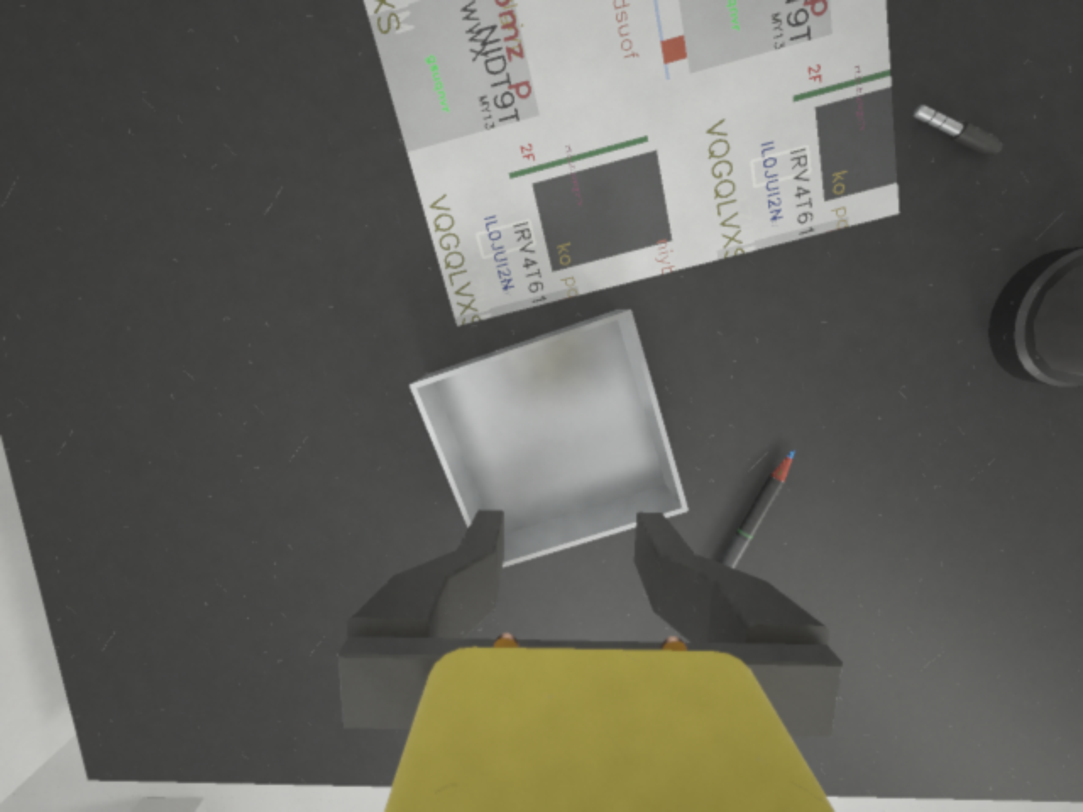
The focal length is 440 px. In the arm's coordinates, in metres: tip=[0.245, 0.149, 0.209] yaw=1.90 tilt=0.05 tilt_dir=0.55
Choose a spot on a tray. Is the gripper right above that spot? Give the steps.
Tray: at (555, 435)
Going straight down, the gripper lands at: (555, 425)
Offset right in the image ≈ 0.000 m
Offset up in the image ≈ -0.007 m
Image right, in the arm's axes = (cos(yaw), sin(yaw)) = (cos(1.90), sin(1.90)) = (-0.323, 0.946)
Image up, in the arm's axes = (-sin(yaw), cos(yaw)) = (-0.946, -0.323)
Move = offset right × image right + offset up × image up = 0.000 × (-0.323, 0.946) + (-0.007) × (-0.946, -0.323) = (0.007, 0.002) m
Target = tip + move = (0.245, 0.149) + (0.007, 0.002) = (0.252, 0.151) m
Length of the move = √(0.007² + 0.002²) = 0.007 m
Lined up (within 0.02 m)? 0.007 < 0.02, so yes
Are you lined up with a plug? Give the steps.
Plug: at (960, 131)
Going straight down, the gripper lands at: (555, 425)
Offset right in the image ≈ 0.241 m
Offset up in the image ≈ 0.189 m
Image right, in the arm's axes = (cos(yaw), sin(yaw)) = (cos(1.90), sin(1.90)) = (-0.323, 0.946)
Image up, in the arm's axes = (-sin(yaw), cos(yaw)) = (-0.946, -0.323)
Move = offset right × image right + offset up × image up = 0.241 × (-0.323, 0.946) + 0.189 × (-0.946, -0.323) = (-0.257, 0.167) m
Target = tip + move = (0.245, 0.149) + (-0.257, 0.167) = (-0.012, 0.316) m
Length of the move = √((-0.257)² + 0.167²) = 0.306 m
Lined up (within 0.02 m)? 0.306 ≥ 0.02, so no
